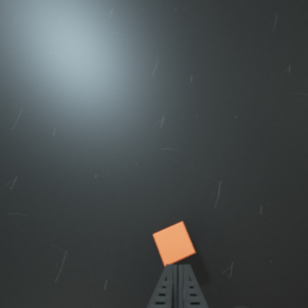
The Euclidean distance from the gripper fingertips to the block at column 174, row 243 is 3.7 inches.
